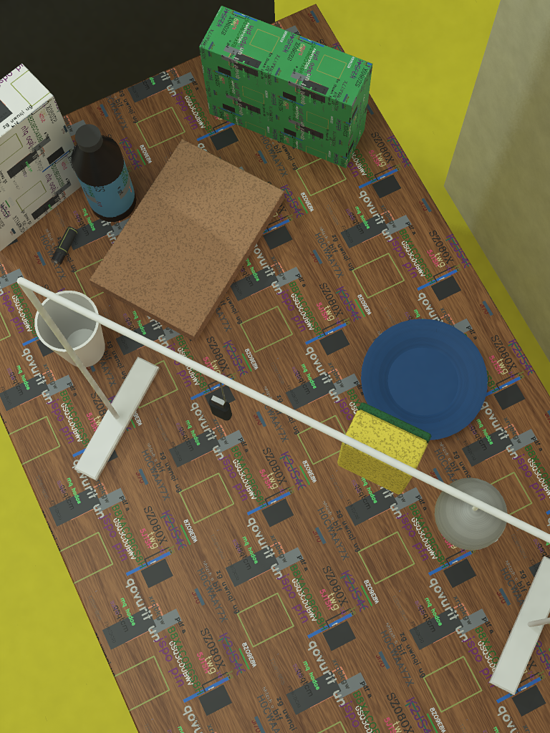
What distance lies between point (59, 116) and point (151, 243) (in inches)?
7.87

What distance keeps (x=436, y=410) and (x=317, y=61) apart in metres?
0.447

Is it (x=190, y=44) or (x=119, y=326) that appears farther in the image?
(x=190, y=44)

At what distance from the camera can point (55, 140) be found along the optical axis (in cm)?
125.8

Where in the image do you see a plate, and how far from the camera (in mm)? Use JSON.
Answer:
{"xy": [425, 376], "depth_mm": 1300}

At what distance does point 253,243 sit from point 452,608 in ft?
1.693

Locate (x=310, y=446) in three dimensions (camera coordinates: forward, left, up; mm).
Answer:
(1282, -44, -98)

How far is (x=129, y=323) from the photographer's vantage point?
52.43 inches

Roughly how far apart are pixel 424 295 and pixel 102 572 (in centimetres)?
52.8

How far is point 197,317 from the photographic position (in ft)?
4.288

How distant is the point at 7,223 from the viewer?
52.08 inches

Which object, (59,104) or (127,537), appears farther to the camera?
(59,104)

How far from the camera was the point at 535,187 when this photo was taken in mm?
1926

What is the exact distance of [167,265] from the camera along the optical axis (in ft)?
4.356

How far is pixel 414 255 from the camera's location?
1.350m

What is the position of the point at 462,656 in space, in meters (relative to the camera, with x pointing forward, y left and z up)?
(1.210, -0.218, -0.336)

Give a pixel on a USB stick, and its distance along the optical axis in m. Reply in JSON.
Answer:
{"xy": [220, 408], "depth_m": 0.893}

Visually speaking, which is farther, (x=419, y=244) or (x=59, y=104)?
(x=59, y=104)

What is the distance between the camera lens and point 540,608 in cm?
121.1
